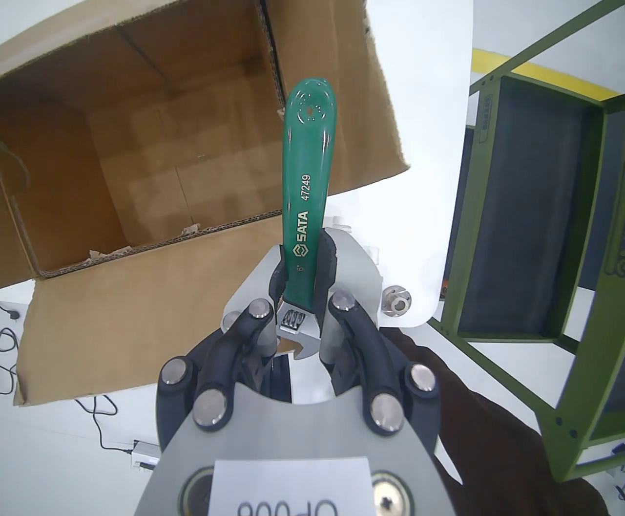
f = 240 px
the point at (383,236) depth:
39cm
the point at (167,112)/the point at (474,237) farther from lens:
the point at (474,237)
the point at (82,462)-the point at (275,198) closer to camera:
the point at (275,198)
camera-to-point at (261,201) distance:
38cm
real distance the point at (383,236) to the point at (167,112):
40cm
